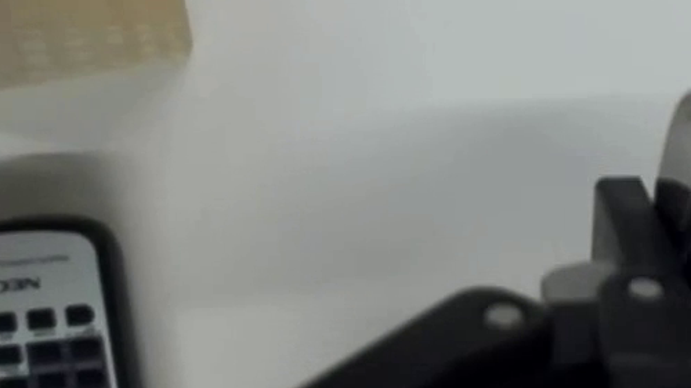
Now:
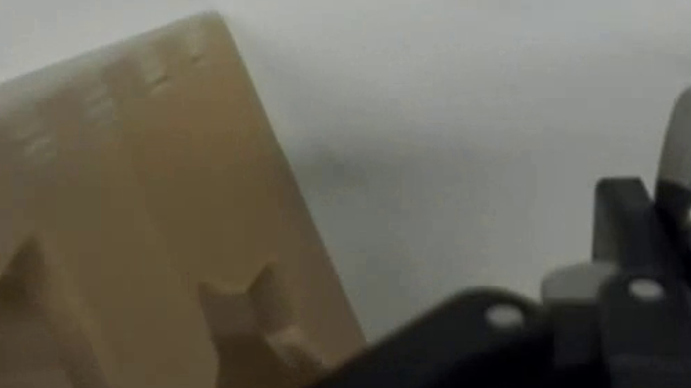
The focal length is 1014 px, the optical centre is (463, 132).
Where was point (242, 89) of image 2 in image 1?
out of view
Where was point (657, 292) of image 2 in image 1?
on the gripper
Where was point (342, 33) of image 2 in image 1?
out of view
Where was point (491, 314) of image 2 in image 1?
on the gripper
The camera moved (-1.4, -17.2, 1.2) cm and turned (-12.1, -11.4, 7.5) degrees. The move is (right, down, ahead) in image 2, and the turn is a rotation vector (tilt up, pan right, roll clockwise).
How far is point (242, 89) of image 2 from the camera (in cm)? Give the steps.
Same point in image 1: out of view, so can't triangulate
Depth ~ 22.8 cm
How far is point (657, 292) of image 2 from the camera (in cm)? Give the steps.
Same point in image 1: it moves with the camera, so can't triangulate
Depth ~ 12.7 cm
